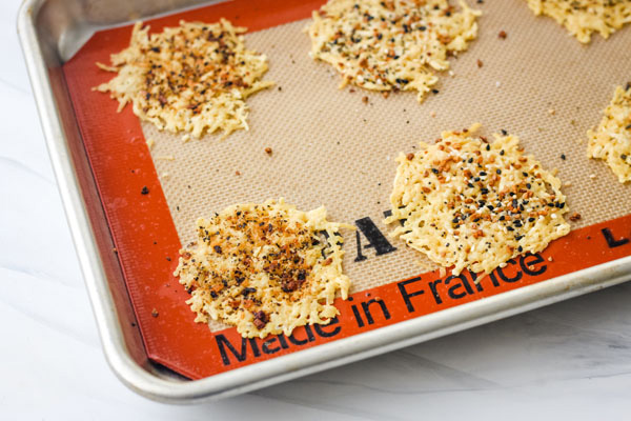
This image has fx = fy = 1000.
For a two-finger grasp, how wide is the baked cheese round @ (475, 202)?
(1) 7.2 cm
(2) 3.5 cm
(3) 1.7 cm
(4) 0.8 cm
1
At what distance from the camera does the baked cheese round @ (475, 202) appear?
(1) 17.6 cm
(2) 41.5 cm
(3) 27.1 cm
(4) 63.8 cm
2
